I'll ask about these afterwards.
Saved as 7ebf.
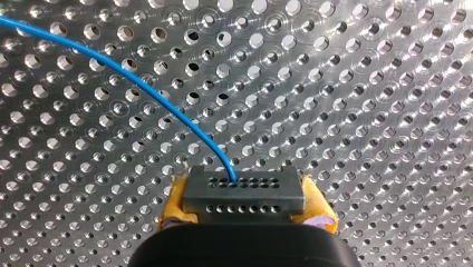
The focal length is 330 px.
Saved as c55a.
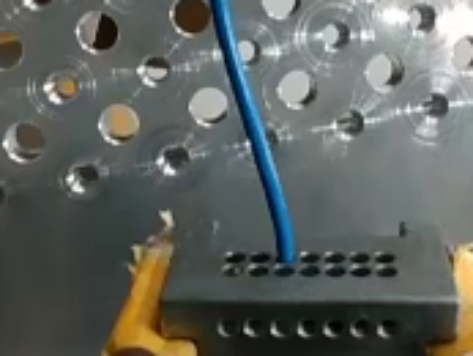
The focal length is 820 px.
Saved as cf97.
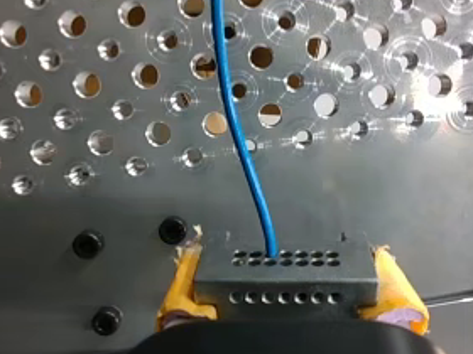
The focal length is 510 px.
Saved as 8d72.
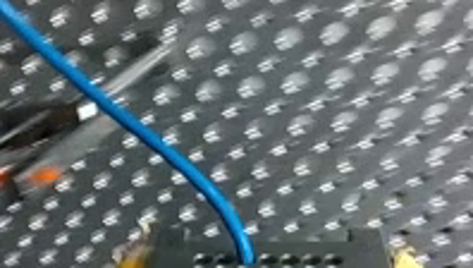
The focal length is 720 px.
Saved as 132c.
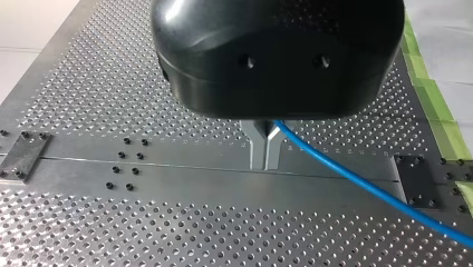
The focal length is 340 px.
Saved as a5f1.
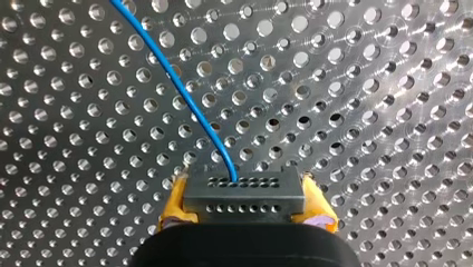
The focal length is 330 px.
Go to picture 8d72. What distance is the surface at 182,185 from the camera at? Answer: approx. 347 millimetres
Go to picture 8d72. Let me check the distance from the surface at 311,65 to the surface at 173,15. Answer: approx. 65 millimetres
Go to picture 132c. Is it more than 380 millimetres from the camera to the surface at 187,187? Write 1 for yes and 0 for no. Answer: 1
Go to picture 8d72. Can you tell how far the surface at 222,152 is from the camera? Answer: approx. 337 millimetres
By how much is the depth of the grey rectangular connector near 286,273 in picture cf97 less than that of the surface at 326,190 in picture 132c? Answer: 398 millimetres
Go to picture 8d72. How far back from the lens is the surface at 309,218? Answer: approx. 341 millimetres
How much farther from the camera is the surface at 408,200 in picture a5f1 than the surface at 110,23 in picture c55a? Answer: 55 millimetres
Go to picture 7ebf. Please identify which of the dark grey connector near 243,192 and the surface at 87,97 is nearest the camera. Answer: the dark grey connector near 243,192
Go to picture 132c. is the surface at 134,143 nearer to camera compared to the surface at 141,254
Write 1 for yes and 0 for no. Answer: 0
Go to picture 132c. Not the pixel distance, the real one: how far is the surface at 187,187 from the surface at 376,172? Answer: approx. 302 millimetres
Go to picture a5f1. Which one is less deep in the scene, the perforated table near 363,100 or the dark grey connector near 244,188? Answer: the dark grey connector
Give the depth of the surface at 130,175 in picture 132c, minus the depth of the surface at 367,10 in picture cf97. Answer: 358 millimetres
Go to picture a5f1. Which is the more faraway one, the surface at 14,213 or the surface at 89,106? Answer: the surface at 14,213
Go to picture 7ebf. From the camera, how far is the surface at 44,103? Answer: approx. 229 millimetres
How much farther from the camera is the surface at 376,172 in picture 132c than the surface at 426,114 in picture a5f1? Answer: 338 millimetres
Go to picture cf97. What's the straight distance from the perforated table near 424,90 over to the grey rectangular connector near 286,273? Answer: approx. 94 millimetres
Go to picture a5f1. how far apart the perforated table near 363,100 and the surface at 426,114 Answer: approx. 40 millimetres
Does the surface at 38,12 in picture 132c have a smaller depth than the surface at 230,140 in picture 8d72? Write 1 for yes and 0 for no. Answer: 0
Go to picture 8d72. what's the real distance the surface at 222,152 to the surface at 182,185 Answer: approx. 27 millimetres
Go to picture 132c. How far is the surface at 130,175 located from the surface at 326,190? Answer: approx. 306 millimetres
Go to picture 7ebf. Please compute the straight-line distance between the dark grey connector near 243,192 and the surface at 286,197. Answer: approx. 16 millimetres
